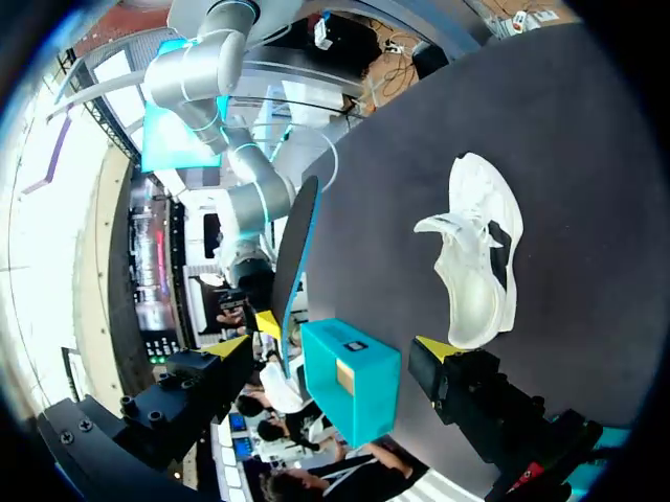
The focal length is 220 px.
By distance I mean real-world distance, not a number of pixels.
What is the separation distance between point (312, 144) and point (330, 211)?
238.0 cm

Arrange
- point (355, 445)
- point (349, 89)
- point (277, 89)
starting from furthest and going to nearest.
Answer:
point (277, 89) → point (349, 89) → point (355, 445)

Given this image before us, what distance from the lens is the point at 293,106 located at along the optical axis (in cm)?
181.4

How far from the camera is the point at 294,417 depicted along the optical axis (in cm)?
143.1

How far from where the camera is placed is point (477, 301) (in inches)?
9.73

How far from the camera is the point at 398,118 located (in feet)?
1.463

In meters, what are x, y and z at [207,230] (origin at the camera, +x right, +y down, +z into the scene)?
(-3.877, -0.791, 6.062)

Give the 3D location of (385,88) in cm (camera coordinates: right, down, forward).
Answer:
(44.2, -140.7, 142.7)

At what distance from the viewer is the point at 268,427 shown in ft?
4.384

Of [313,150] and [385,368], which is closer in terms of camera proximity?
[385,368]

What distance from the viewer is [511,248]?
240 mm

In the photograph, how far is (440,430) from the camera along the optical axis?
0.352m

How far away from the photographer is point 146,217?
15.991 ft

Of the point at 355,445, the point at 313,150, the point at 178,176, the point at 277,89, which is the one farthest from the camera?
the point at 178,176

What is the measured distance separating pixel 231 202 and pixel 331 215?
472 mm

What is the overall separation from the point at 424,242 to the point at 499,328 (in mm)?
232

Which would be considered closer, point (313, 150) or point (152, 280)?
point (313, 150)

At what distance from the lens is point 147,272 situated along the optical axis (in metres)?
4.988

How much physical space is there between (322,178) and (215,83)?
1.996 feet

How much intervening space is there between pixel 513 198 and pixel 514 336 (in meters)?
0.213

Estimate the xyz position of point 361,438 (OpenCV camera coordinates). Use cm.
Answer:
(7.9, 50.6, 45.5)

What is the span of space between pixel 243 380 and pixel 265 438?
1.892m

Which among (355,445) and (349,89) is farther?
(349,89)
